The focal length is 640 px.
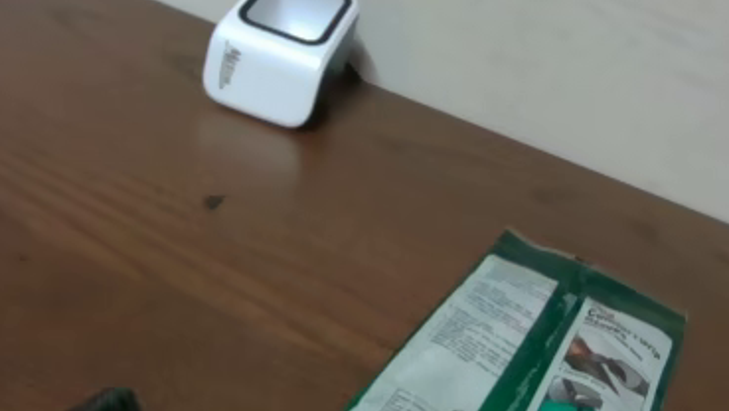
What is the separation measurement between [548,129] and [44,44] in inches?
16.78

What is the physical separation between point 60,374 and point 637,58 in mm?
479

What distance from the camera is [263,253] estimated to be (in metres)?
0.39

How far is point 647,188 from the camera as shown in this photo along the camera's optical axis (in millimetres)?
579

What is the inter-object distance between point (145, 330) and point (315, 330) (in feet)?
0.27

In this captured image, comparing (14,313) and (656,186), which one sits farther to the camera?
(656,186)

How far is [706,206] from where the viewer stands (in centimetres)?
56.7

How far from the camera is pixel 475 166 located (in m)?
0.54

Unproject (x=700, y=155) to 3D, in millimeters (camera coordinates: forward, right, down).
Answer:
(548, 307, -46)

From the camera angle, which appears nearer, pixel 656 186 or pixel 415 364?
pixel 415 364

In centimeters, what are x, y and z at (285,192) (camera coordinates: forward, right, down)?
(44.4, -5.1, -0.9)

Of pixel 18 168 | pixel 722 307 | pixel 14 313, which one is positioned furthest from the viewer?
pixel 722 307

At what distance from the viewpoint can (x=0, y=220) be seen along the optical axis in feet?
1.19

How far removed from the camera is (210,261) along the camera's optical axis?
0.37 meters

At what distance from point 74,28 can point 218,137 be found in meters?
0.19

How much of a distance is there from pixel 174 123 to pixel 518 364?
299 mm

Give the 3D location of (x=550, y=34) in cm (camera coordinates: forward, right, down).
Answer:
(54.7, 16.4, -15.1)

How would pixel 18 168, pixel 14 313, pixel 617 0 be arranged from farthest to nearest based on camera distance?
1. pixel 617 0
2. pixel 18 168
3. pixel 14 313

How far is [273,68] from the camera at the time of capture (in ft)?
1.61

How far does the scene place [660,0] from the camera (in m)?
0.50

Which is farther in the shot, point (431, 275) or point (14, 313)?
point (431, 275)

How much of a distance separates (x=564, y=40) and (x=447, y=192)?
0.597 feet

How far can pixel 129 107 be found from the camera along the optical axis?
487mm
